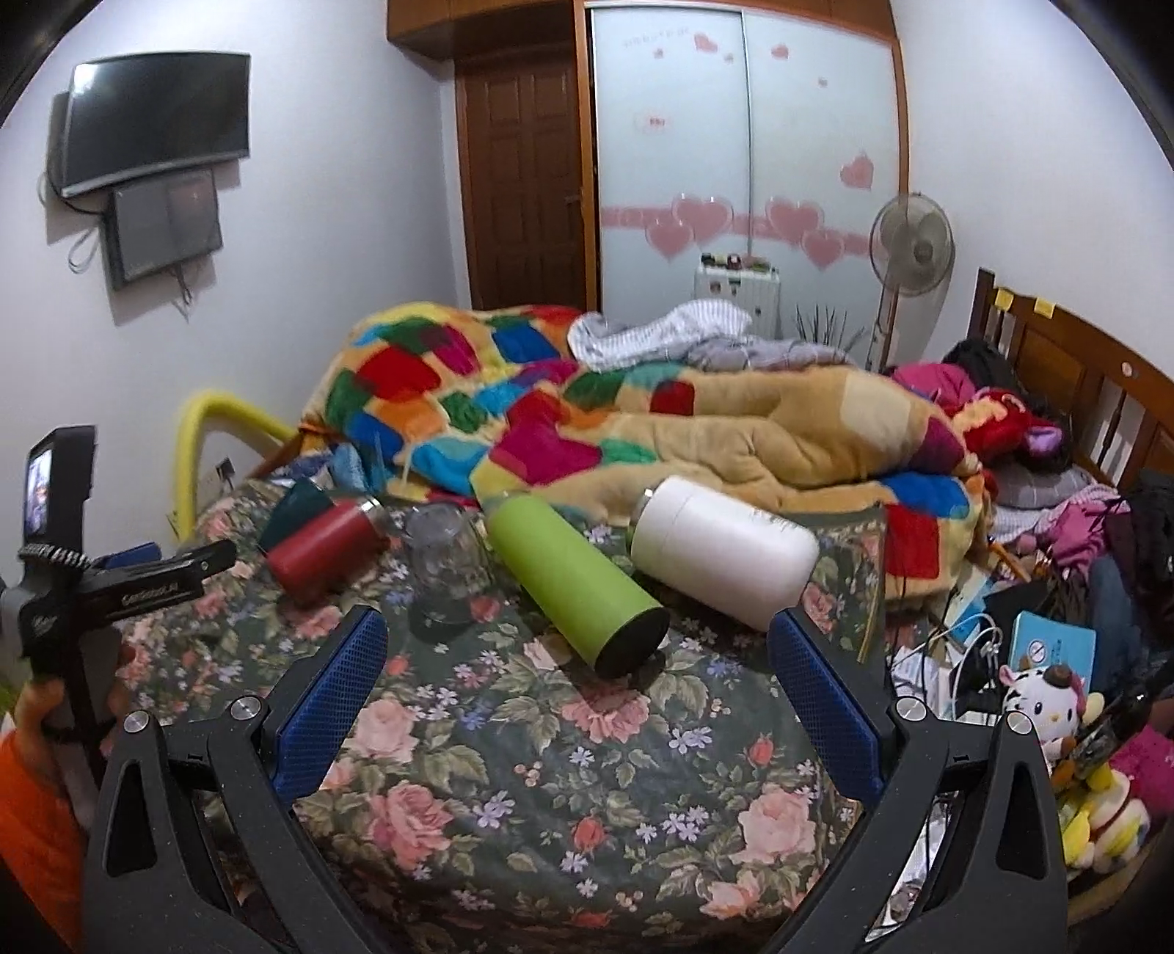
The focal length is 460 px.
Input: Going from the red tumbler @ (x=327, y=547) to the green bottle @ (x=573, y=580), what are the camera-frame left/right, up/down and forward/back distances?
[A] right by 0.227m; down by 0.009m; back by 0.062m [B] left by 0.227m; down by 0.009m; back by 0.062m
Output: A
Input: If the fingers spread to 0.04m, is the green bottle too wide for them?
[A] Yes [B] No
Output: A
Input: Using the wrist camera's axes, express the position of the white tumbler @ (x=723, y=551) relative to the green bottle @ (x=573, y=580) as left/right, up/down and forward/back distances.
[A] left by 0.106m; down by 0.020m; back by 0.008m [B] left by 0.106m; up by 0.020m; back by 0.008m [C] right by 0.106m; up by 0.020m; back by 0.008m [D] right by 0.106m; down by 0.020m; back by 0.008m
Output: C
